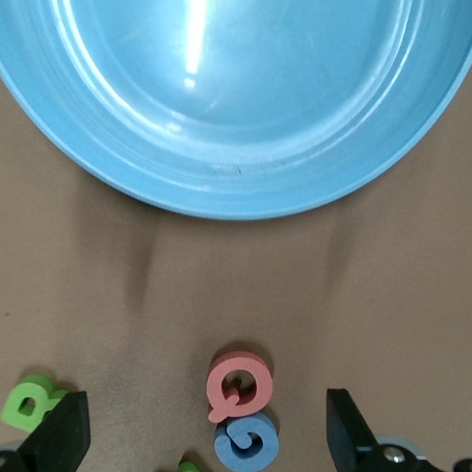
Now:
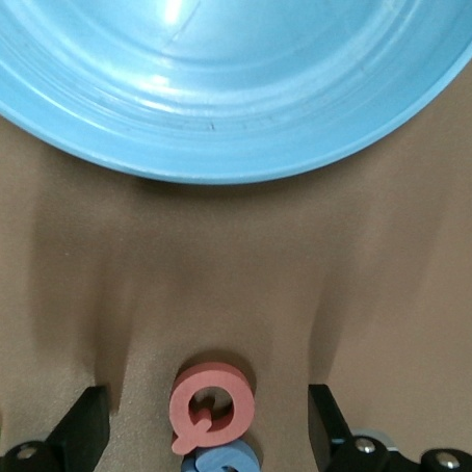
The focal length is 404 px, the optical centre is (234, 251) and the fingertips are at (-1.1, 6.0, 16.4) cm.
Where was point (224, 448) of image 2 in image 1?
[248, 418]
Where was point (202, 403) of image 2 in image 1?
[231, 383]
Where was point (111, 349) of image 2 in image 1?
[160, 341]
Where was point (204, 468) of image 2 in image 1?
[233, 433]
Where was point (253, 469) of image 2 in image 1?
[271, 435]
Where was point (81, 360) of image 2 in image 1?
[137, 349]
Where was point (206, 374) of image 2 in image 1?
[235, 360]
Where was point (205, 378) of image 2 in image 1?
[234, 363]
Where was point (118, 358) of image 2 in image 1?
[164, 348]
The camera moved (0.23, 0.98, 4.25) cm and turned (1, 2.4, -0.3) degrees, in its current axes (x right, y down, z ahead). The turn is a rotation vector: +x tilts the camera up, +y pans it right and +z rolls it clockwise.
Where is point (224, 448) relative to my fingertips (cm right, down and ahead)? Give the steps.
In image 1: (248, 418)
Lens distortion: small
Corrected for the turn = (248, 418) rotated by (-1, -2.4, 0.3) degrees = (230, 426)
Parallax in y = 426 - 448 = -22 px
Pixels from centre = 426 - 251 = 175 px
Depth = (focal length · move down - pixels from centre · move ahead) / parallax = (404 · 0.98 - 175 · 4.25) / (-22) = (395.92 - 743.75) / (-22) = -347.83 / (-22) = 15.8 cm
Right of the camera = (x - centre x) · depth / focal length = (224 - 234) · 15.8 / 404 = -0.4 cm
Down from the camera = (y - centre y) · depth / focal length = (448 - 251) · 15.8 / 404 = 7.7 cm
Offset = (right, down, depth) - fingertips = (-0.4, 7.7, 15.8) - (-1.1, 6.0, 16.4) = (0.7, 1.7, -0.6) cm
If I closed now, would that point be between the fingertips? maybe
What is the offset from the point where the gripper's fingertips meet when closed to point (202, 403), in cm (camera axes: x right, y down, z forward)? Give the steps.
In image 1: (231, 383)
Lens distortion: small
Corrected for the turn = (231, 383) rotated by (-1, -2.4, 0.3) degrees = (213, 391)
Parallax in y = 391 - 403 = -12 px
Pixels from centre = 391 - 251 = 140 px
Depth = (focal length · move down - pixels from centre · move ahead) / parallax = (404 · 0.98 - 140 · 4.25) / (-12) = (395.92 - 595) / (-12) = -199.08 / (-12) = 16.6 cm
Right of the camera = (x - centre x) · depth / focal length = (202 - 234) · 16.6 / 404 = -1.3 cm
Down from the camera = (y - centre y) · depth / focal length = (403 - 251) · 16.6 / 404 = 6.2 cm
Offset = (right, down, depth) - fingertips = (-1.3, 6.2, 16.6) - (-1.1, 6.0, 16.4) = (-0.2, 0.2, 0.2) cm
If I closed now, would that point be between the fingertips? yes
